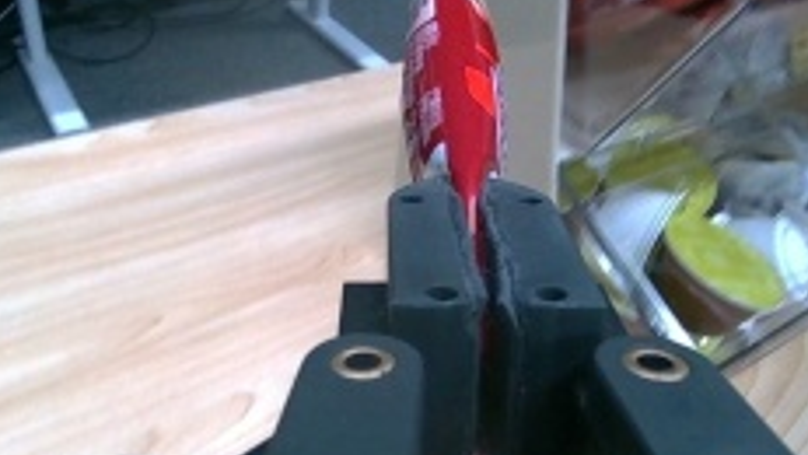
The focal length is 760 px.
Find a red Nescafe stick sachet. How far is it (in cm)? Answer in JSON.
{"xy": [452, 64], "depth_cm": 13.8}
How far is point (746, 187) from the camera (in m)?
0.37
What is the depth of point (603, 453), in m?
0.07
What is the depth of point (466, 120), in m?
0.13
